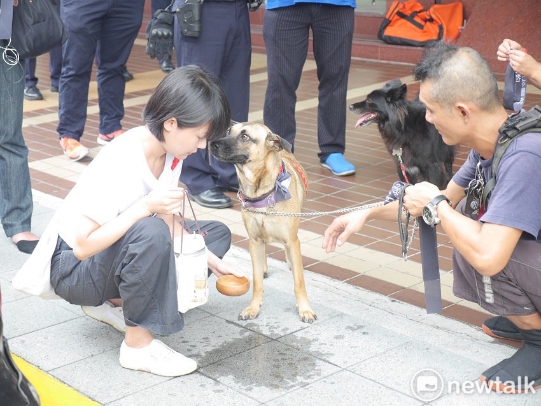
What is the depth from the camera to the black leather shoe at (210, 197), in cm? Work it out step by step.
Edge pixels: (191, 201), (228, 196)
True span across the line of sight ~ 16.3 cm
Span in the image = sqrt((228 - 191)**2 + (201 - 196)**2) = 37 px
Focal length ~ 1090 px
Depth = focal length * true span / span in the image = 1090 * 16.3 / 37 = 480.2 cm
